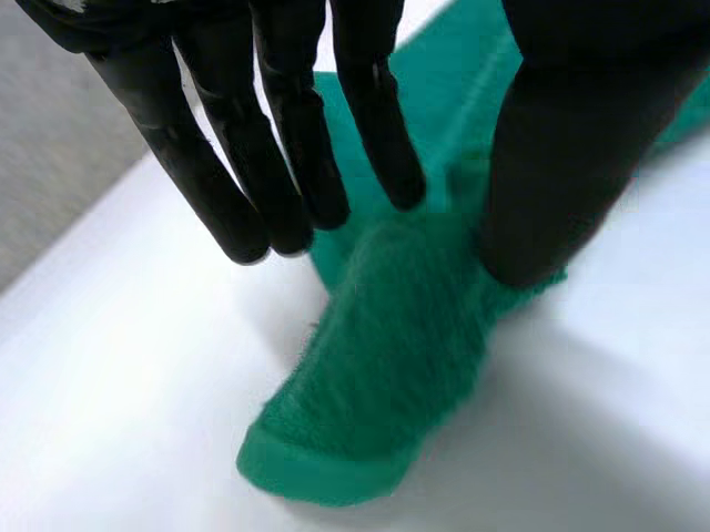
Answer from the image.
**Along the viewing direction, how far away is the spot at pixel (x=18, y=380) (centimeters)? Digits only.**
37

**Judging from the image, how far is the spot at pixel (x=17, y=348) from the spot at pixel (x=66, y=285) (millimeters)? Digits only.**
74

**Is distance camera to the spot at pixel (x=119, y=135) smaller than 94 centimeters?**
yes

